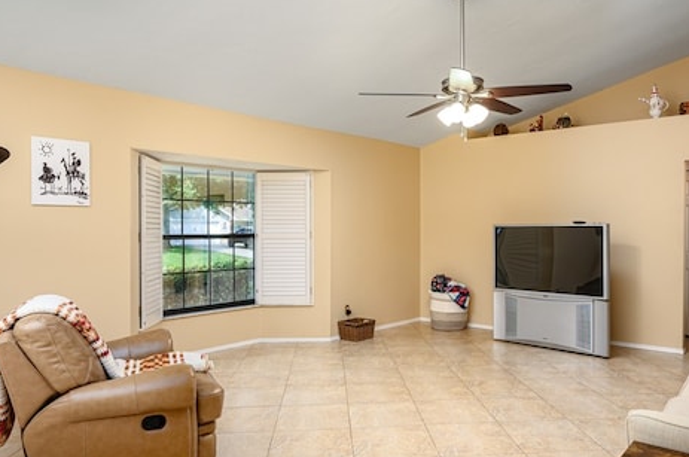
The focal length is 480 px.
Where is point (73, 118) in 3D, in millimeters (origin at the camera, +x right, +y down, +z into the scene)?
(-2058, -840, 3882)

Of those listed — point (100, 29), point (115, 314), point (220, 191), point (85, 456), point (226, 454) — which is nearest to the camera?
point (85, 456)

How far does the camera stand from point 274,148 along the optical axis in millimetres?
5206

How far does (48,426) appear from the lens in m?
2.29

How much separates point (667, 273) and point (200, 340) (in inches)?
196

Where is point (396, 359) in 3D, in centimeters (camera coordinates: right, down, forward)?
(55, 135, 483)

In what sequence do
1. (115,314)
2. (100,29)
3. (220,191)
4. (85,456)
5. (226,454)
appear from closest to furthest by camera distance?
(85,456), (226,454), (100,29), (115,314), (220,191)

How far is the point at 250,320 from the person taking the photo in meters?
5.57

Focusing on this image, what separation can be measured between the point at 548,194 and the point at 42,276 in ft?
16.7

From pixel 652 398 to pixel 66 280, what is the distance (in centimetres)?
463

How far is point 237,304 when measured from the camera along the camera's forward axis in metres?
5.56

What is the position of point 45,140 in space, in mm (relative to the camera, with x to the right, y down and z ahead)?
(-2178, -640, 3733)

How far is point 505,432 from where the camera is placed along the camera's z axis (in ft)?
9.78

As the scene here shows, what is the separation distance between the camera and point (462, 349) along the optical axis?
517 centimetres

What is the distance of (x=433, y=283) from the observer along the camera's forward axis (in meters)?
6.27

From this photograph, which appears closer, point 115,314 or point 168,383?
point 168,383

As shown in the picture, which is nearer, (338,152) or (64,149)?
(64,149)

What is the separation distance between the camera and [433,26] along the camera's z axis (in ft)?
12.5

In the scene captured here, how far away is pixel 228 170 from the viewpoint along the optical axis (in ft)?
18.2

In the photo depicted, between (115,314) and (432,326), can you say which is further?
(432,326)

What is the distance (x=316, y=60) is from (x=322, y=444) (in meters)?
3.01

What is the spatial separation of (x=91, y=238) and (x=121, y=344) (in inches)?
45.0

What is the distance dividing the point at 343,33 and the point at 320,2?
1.43 ft
